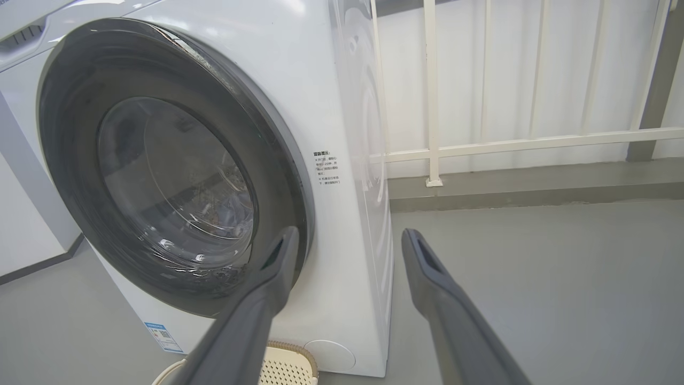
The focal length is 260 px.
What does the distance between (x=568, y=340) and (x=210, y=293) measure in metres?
0.73

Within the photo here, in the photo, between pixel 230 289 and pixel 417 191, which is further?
pixel 417 191

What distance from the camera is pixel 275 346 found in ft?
1.58

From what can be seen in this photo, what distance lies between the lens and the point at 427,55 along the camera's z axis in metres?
0.93

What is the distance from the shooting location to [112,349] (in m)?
0.71

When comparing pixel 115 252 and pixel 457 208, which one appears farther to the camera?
pixel 457 208

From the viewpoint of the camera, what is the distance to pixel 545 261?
29.84 inches

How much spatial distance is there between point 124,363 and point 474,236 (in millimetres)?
1136

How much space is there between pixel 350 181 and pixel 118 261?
0.47 meters

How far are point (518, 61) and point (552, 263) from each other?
0.71 m

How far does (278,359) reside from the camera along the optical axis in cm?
48.7

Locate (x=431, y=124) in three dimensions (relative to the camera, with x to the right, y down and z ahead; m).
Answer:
(0.351, -0.266, 1.028)

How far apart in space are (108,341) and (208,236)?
600 millimetres

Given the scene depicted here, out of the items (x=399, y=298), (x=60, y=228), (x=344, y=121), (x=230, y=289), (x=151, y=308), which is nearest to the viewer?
(x=344, y=121)

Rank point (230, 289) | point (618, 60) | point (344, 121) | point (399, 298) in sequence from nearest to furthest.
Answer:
point (344, 121)
point (230, 289)
point (399, 298)
point (618, 60)

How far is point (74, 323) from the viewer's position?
2.760ft

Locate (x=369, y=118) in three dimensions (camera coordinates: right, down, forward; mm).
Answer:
(50, -136, 488)

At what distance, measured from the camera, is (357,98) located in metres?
0.37

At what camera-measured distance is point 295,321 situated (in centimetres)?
47.6

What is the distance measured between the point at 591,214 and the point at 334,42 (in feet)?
3.76

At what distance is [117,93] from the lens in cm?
34.6

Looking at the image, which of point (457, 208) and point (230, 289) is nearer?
point (230, 289)

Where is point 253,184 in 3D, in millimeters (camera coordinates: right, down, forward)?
(-121, -9, 353)
